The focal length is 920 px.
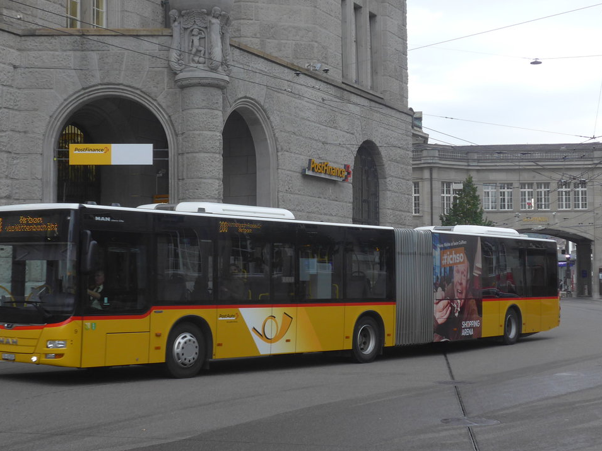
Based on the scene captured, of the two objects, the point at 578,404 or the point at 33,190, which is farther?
the point at 33,190

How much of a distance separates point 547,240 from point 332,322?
9553 mm

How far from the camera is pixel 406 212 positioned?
34120 mm

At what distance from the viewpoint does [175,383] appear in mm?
13000

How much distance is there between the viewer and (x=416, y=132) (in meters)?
51.7

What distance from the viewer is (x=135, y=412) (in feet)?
32.4

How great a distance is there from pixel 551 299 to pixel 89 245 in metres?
15.2

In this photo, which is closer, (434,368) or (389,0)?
(434,368)

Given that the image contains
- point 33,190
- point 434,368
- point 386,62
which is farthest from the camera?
point 386,62

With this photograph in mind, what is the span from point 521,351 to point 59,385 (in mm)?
10990

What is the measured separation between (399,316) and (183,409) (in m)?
8.84

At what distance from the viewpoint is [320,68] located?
27.8 meters

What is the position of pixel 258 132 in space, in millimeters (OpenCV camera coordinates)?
(-1214, -2642, 26048)

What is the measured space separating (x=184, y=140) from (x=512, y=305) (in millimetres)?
9075

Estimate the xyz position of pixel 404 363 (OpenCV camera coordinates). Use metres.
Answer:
(1.93, 2.59, 17.22)

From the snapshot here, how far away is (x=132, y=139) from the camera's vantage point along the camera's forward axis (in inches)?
1031

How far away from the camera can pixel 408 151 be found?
34.4 metres

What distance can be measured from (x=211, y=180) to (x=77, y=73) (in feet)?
13.9

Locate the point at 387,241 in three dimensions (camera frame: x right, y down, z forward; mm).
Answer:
(1714, 327, 18289)

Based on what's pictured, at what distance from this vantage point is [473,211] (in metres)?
69.2

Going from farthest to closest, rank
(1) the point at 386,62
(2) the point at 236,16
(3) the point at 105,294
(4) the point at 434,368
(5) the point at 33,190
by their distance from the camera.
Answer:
(1) the point at 386,62, (2) the point at 236,16, (5) the point at 33,190, (4) the point at 434,368, (3) the point at 105,294

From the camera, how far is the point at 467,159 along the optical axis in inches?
3107
